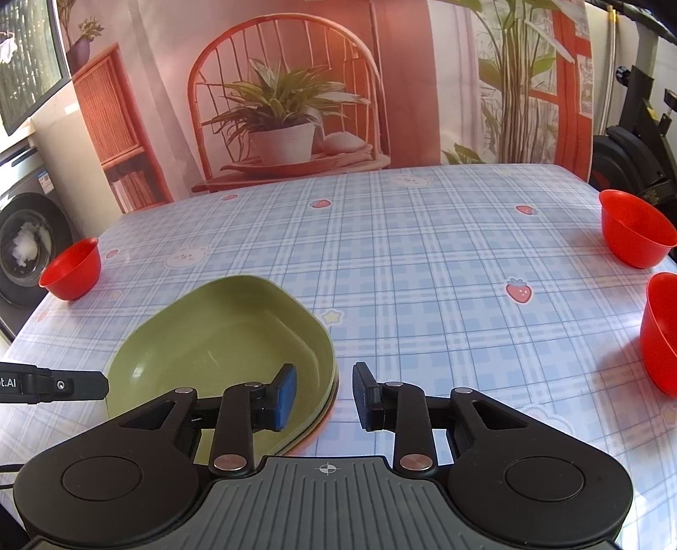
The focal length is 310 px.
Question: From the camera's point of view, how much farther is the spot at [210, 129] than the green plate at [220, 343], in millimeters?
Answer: 398 mm

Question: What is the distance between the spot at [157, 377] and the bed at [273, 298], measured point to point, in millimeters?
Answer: I can't see the bed here.

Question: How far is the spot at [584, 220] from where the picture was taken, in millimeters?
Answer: 296 mm

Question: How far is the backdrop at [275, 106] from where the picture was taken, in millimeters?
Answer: 563 mm

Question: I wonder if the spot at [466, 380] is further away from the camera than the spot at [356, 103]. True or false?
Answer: false

